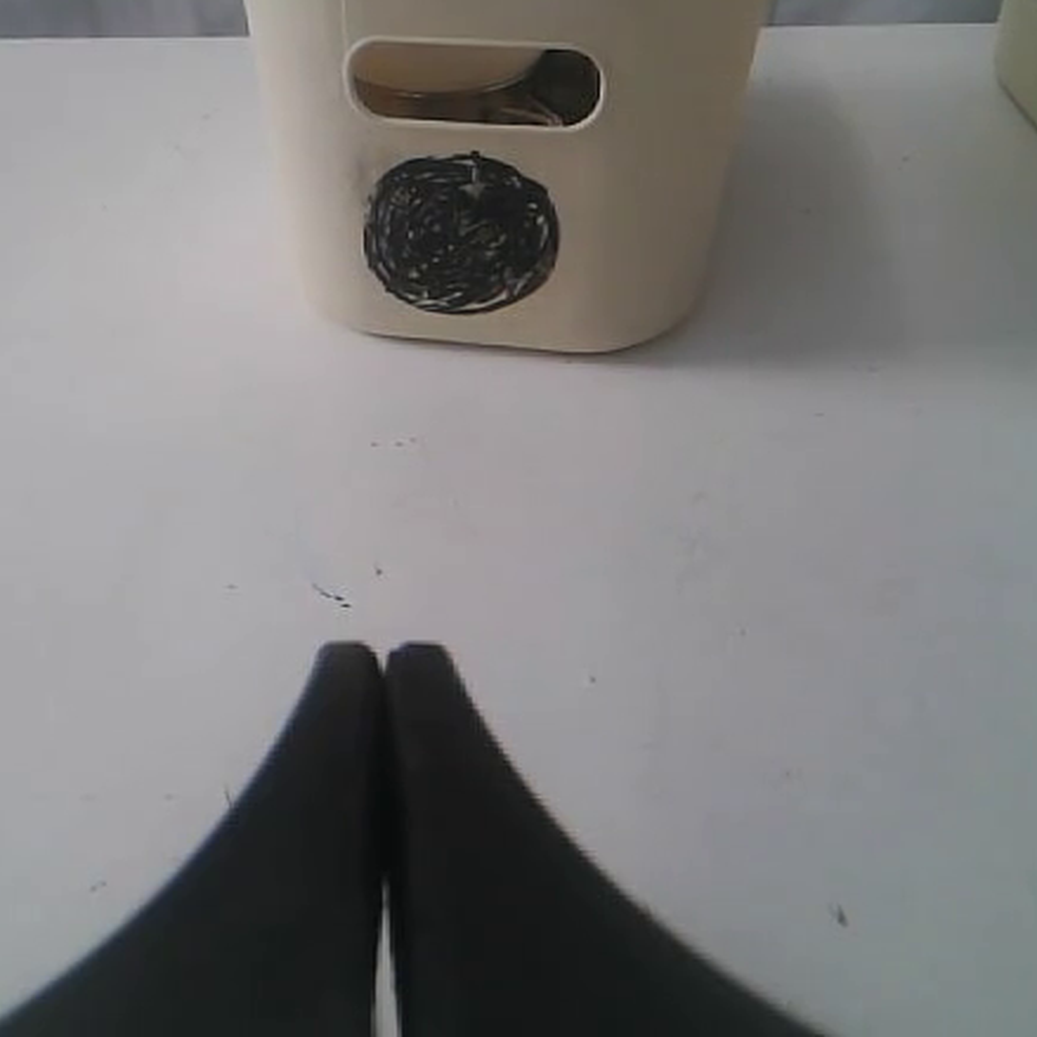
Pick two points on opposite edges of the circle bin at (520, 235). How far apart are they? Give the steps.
True size ≈ 15.2 cm
Edges: (268, 127), (735, 127)
Size in the image = 735 - 268 = 467 px
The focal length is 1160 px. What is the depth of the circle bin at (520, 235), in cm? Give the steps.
Distance = focal length · true size / size in the image = 1160 · 15.2 / 467 = 37.8 cm
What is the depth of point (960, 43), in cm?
63.3
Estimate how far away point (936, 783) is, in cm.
27.9
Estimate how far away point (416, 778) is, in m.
0.089
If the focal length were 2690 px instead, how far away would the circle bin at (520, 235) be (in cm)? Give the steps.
Distance = focal length · true size / size in the image = 2690 · 15.2 / 467 = 87.6 cm
